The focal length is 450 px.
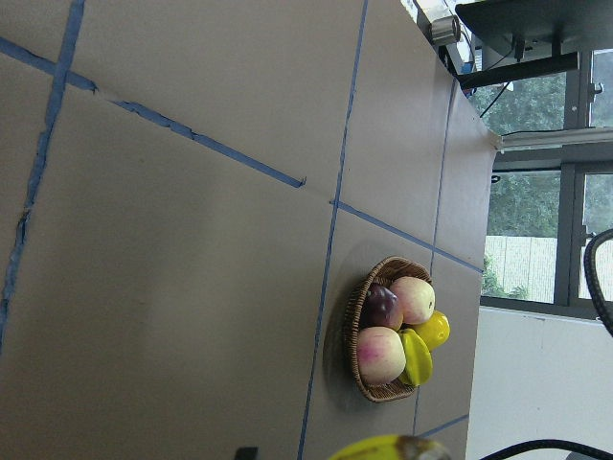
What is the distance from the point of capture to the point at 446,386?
1.063 meters

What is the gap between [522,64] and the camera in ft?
3.603

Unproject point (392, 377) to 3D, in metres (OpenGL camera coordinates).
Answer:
(0.122, -0.207, -0.638)

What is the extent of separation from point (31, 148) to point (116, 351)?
0.577 feet

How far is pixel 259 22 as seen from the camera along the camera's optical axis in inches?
19.86

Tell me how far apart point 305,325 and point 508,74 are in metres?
0.897

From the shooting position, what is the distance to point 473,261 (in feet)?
3.933

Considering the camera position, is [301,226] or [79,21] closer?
[79,21]

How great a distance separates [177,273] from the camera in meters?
0.427

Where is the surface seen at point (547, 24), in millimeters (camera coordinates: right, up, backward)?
(523, 453, -965)

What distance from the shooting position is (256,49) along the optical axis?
0.502 meters

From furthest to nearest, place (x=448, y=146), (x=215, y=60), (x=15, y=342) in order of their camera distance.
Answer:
(x=448, y=146), (x=215, y=60), (x=15, y=342)

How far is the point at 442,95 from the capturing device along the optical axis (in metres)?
0.977

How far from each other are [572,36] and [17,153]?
1.148m

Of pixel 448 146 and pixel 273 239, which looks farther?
pixel 448 146

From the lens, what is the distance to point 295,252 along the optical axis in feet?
1.877

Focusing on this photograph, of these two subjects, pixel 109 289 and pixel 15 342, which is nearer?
pixel 15 342

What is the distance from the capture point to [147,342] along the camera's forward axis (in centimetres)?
40.2

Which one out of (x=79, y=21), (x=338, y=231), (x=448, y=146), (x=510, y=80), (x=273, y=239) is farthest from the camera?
(x=510, y=80)

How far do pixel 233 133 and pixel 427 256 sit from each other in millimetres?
586

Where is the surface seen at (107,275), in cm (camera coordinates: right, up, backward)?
(-16.5, -3.6, -37.0)

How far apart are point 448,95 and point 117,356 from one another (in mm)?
892

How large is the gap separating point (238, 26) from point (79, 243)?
0.284 m
